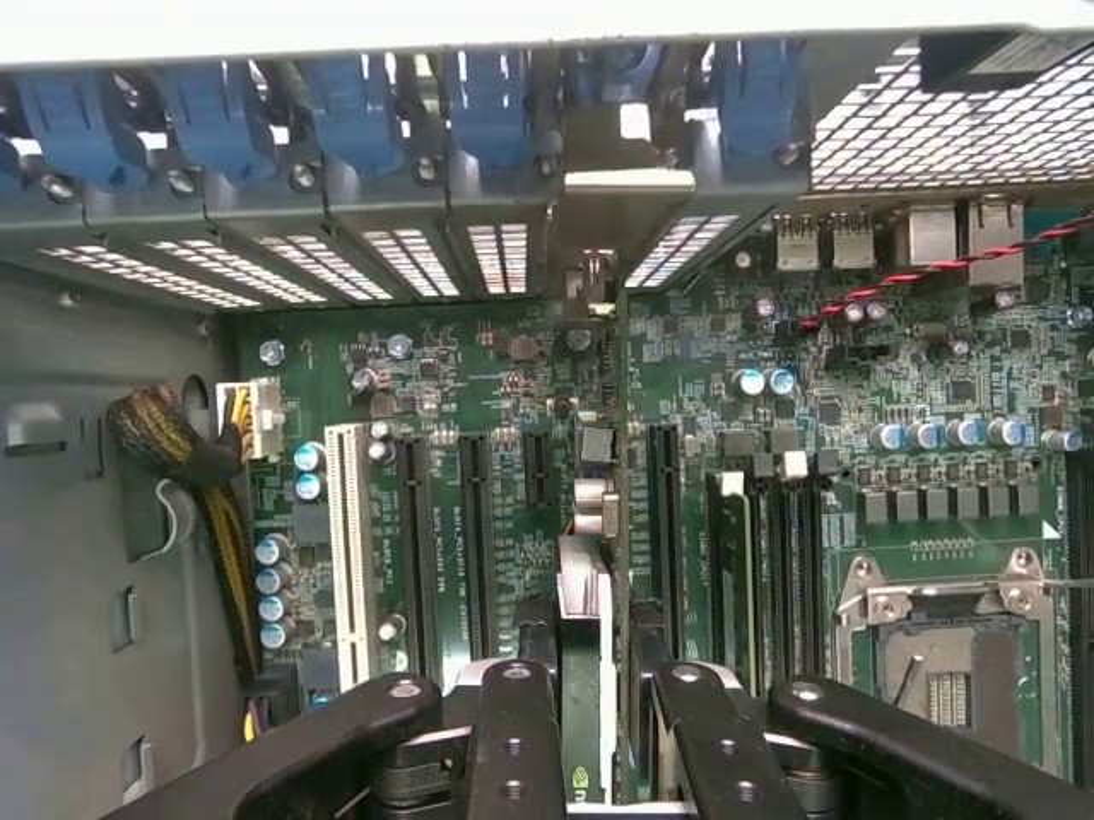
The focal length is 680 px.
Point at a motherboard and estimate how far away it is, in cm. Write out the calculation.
Position in the image: (829, 496)
Edges: (255, 534), (1068, 493)
Apparent size = √((1068 - 255)² + (534 - 493)²) = 814 px
Actual size ≈ 27.4 cm
Depth = focal length · actual size / apparent size = 680 · 27.4 / 814 = 22.9 cm
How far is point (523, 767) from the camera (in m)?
0.080
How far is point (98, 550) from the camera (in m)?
0.154
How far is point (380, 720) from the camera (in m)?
0.092
